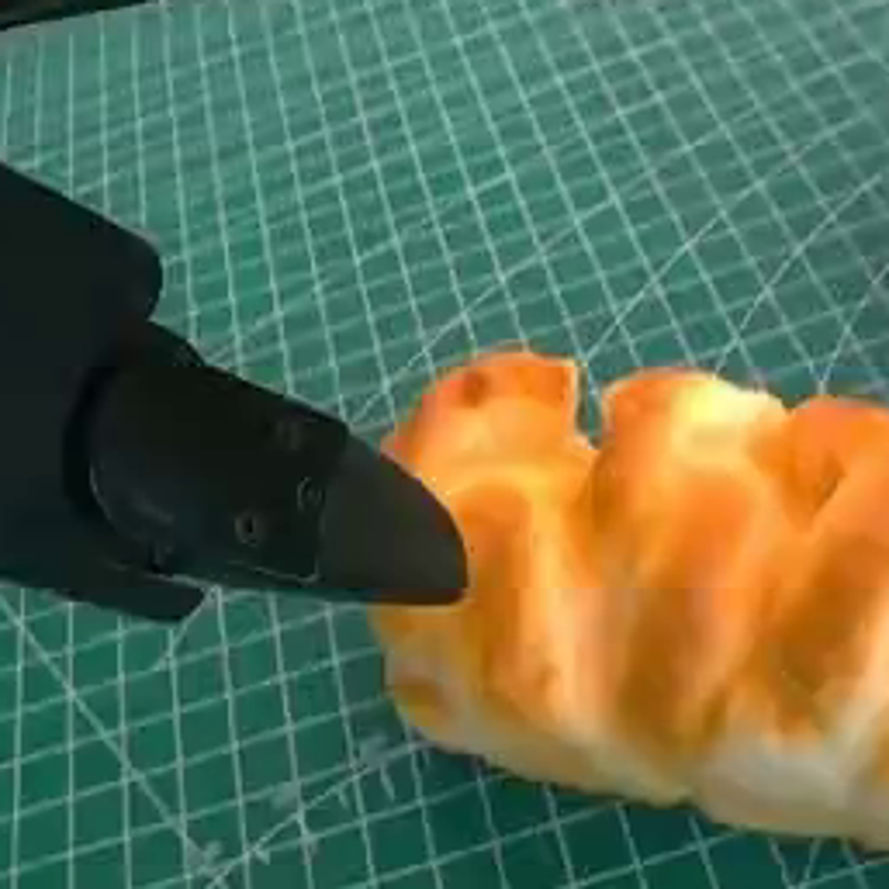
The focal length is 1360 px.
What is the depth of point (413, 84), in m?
0.34
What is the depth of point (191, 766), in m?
0.23
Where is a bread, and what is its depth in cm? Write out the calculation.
Position in the image: (831, 617)
Edge pixels: (726, 820), (804, 405)
Apparent size = √((804 - 726)² + (820 - 405)²) = 422 px
Actual size ≈ 6.0 cm
Distance = focal length × actual size / apparent size = 1360 × 6.0 / 422 = 19.3 cm
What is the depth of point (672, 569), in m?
0.19
